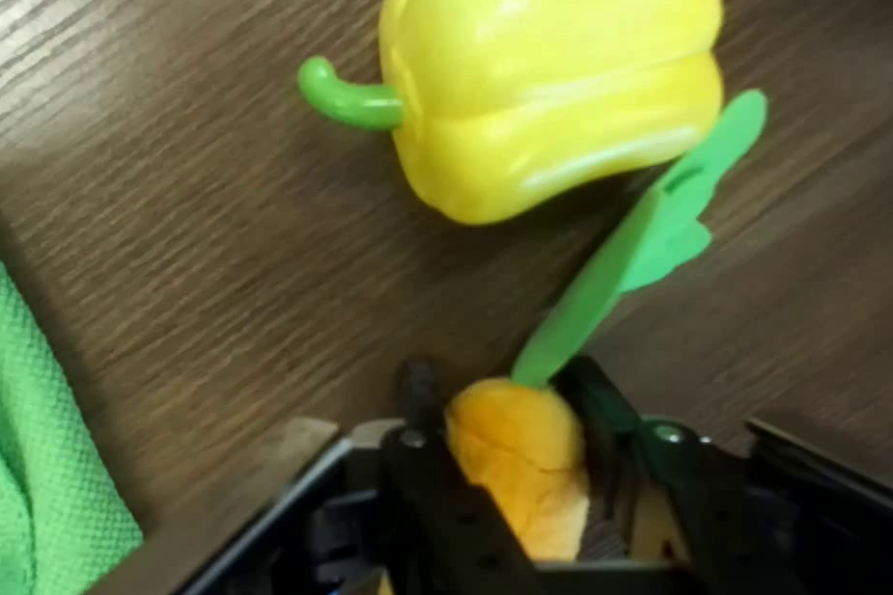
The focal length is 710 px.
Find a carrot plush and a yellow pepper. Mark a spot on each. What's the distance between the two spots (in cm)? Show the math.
Carrot plush: at (514, 425), depth ≈ 14.1 cm
Yellow pepper: at (547, 90), depth ≈ 12.6 cm
Offset across the image ≈ 6.2 cm
Depth offset = 14.1 − 12.6 = 1.5 cm
Distance = √(offset across the image² + depth offset²) = √(6.2² + 1.5²) = 6.4 cm
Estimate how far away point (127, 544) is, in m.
0.171
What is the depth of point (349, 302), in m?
0.174
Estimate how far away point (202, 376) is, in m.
0.176
